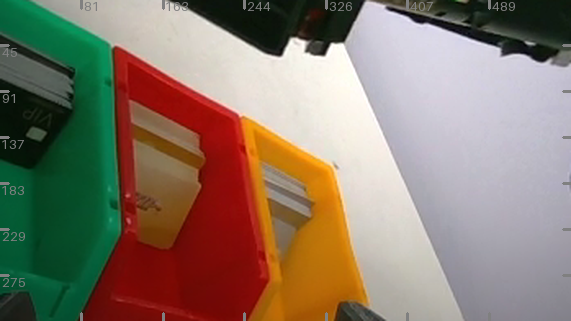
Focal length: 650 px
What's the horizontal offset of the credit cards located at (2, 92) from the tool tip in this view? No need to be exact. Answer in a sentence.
Laterally, the credit cards located at (2, 92) lie away from the gripper tips by 114 mm to the left.
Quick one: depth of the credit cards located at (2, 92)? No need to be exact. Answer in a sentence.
Measured from the camera, the credit cards located at (2, 92) are 370 mm away.
